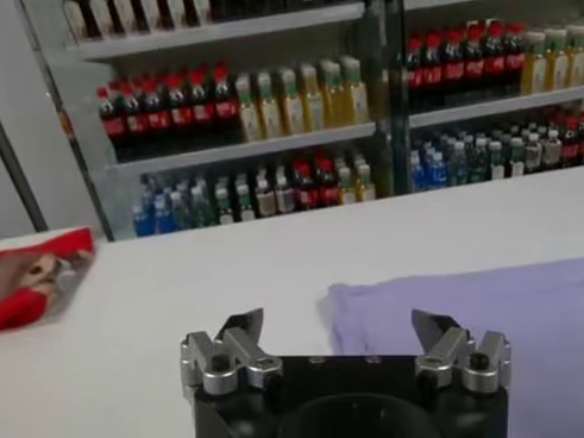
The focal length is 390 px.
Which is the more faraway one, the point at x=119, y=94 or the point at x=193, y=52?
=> Probably the point at x=193, y=52.
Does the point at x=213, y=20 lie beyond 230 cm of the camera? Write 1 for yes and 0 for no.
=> 0
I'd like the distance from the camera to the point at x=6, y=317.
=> Estimated at 41 cm.
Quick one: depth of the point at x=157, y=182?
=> About 159 cm from the camera.
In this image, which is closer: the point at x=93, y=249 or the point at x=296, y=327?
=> The point at x=296, y=327 is the nearer one.
